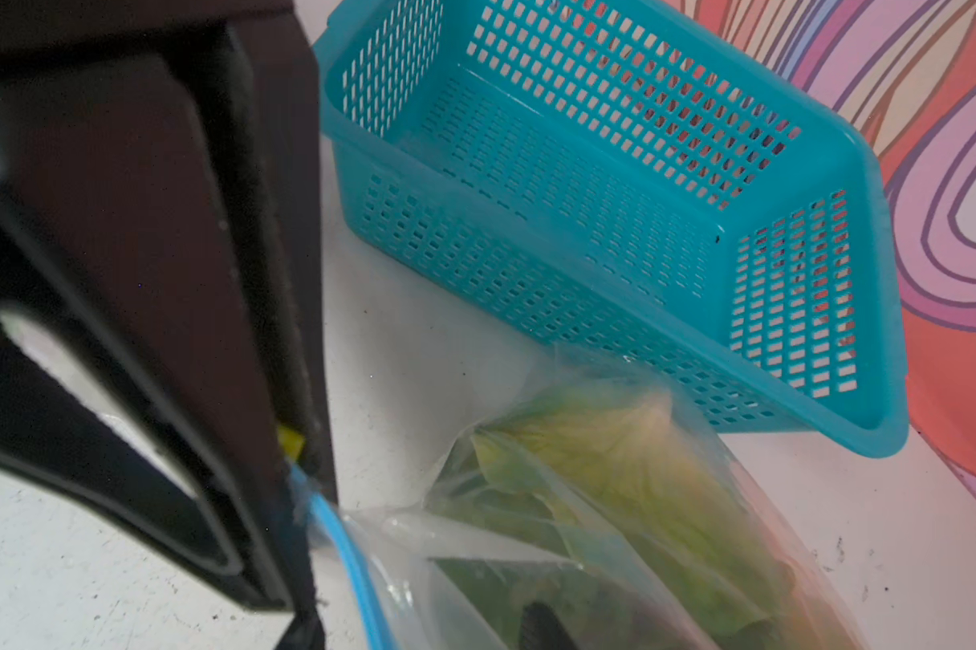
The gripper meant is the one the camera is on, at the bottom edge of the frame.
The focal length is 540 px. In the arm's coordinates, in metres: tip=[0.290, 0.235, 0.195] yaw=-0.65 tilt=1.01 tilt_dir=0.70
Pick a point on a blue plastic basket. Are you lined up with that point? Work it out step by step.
Blue plastic basket: at (593, 122)
Where the gripper would land if it went straight down: (288, 645)
Gap right in the image ≈ 0.204 m
Gap up in the image ≈ 0.361 m
Image right, in the arm's axes = (cos(yaw), sin(yaw)) = (cos(-0.65), sin(-0.65)) = (0.796, -0.605)
Image up, in the arm's axes = (-sin(yaw), cos(yaw)) = (0.605, 0.796)
Move = gap right × image right + gap up × image up = 0.204 × (0.796, -0.605) + 0.361 × (0.605, 0.796) = (0.381, 0.164) m
Target = tip + move = (0.290, 0.235) + (0.381, 0.164) = (0.671, 0.399) m
Length of the move = √(0.381² + 0.164²) = 0.415 m
Lined up (within 0.02 m)? 0.415 ≥ 0.02, so no
